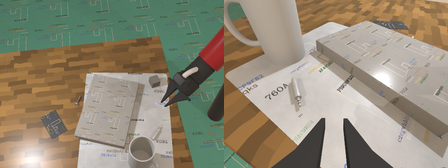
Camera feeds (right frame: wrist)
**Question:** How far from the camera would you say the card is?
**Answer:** 33.1 cm

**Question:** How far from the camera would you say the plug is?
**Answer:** 15.6 cm

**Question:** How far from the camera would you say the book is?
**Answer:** 17.0 cm

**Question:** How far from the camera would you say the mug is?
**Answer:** 15.6 cm

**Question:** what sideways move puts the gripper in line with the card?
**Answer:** Right by 16.0 cm

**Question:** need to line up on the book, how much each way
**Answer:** Right by 8.7 cm, up by 3.1 cm

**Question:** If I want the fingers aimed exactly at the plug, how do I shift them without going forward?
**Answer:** Left by 5.1 cm, up by 0.6 cm

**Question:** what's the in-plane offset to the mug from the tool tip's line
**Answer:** Left by 8.4 cm, up by 8.6 cm

